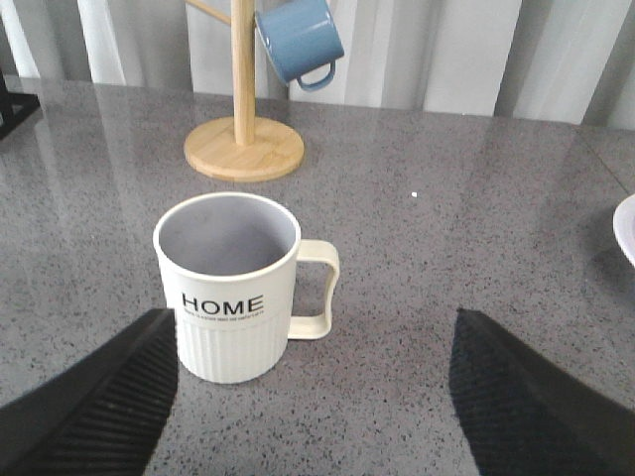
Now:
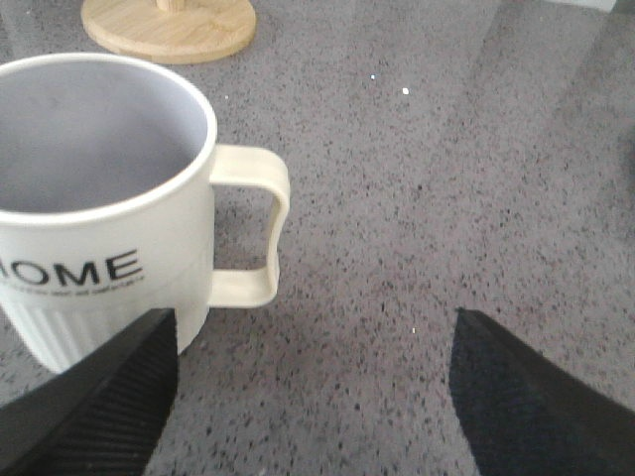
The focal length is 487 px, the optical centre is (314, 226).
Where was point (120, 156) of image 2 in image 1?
[236, 246]
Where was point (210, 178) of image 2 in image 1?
[297, 258]
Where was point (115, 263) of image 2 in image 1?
[252, 302]
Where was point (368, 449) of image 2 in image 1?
[393, 424]
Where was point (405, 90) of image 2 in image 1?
[414, 194]
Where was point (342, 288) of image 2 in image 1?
[372, 329]
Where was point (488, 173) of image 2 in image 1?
[476, 251]
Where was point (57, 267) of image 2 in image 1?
[225, 303]
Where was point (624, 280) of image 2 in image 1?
[574, 324]
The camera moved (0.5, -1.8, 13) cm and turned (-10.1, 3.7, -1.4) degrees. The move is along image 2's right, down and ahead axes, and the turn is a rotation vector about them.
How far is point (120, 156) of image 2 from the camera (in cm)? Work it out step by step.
Same point in image 1: (236, 246)
Lens distortion: small
With the camera's turn undone = (236, 246) rotated by (10.1, -3.7, 1.4) degrees = (203, 157)
Parallax in x = 203 - 120 = 83 px
Pixels from centre = 203 - 314 = -111 px
Depth = (focal length × move right - pixels from centre × move ahead) / parallax = (487 × 0.5 - (-111) × 13) / 83 = (243.5 - (-1443)) / 83 = 1686.5 / 83 = 20.3 cm
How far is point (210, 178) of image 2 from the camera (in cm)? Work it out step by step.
Same point in image 1: (297, 258)
Lens distortion: small
With the camera's turn undone = (297, 258) rotated by (10.1, -3.7, 1.4) degrees = (265, 171)
Parallax in x = 265 - 210 = 55 px
Pixels from centre = 265 - 314 = -49 px
Depth = (focal length × move right - pixels from centre × move ahead) / parallax = (487 × 0.5 - (-49) × 13) / 55 = (243.5 - (-637)) / 55 = 880.5 / 55 = 16.0 cm
